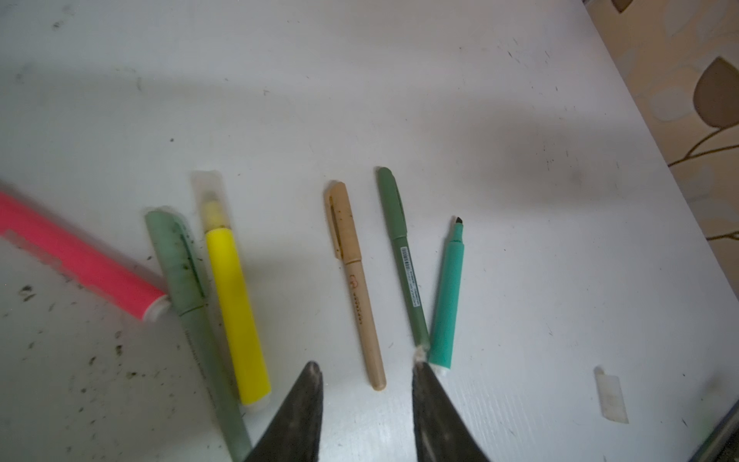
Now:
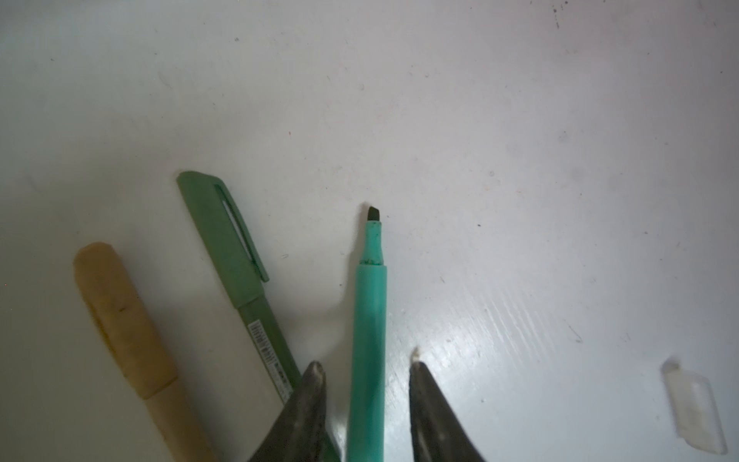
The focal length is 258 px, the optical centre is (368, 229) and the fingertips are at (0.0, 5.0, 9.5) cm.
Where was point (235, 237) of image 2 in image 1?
[399, 205]
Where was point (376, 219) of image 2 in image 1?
[460, 222]
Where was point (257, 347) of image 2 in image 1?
[402, 260]
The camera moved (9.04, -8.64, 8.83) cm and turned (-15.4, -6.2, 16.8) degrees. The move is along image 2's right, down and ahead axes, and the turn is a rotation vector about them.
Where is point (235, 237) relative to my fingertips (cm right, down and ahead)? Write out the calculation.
In image 1: (399, 205)
Lens distortion: small
Corrected for the turn = (399, 205) rotated by (15.4, 6.2, -16.8) degrees = (411, 118)
Parallax in x = 411 - 235 = 176 px
Pixels from centre = 411 - 368 = 43 px
Depth = (focal length * move right - pixels from centre * move ahead) / parallax = (258 * 9.04 - 43 * 8.83) / 176 = (2332.32 - 379.69) / 176 = 1952.63 / 176 = 11.1 cm
Right of the camera = (x - centre x) * depth / focal length = (235 - 368) * 11.1 / 258 = -5.7 cm
Down from the camera = (y - centre y) * depth / focal length = (237 - 229) * 11.1 / 258 = 0.3 cm
Offset = (right, down, depth) - fingertips = (-5.7, 0.3, 11.1) - (0.0, 5.0, 9.5) = (-5.7, -4.7, 1.6) cm
Between the fingers? no
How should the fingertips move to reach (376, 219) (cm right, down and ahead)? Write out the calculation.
In image 1: (460, 222)
Lens distortion: small
Corrected for the turn = (460, 222) rotated by (15.4, 6.2, -16.8) degrees = (482, 115)
Parallax in x = 482 - 376 = 106 px
Pixels from centre = 482 - 368 = 114 px
Depth = (focal length * move right - pixels from centre * move ahead) / parallax = (258 * 9.04 - 114 * 8.83) / 106 = (2332.32 - 1006.62) / 106 = 1325.7 / 106 = 12.5 cm
Right of the camera = (x - centre x) * depth / focal length = (376 - 368) * 12.5 / 258 = 0.4 cm
Down from the camera = (y - centre y) * depth / focal length = (219 - 229) * 12.5 / 258 = -0.5 cm
Offset = (right, down, depth) - fingertips = (0.4, -0.5, 12.5) - (0.0, 5.0, 9.5) = (0.4, -5.5, 3.0) cm
Between the fingers? no
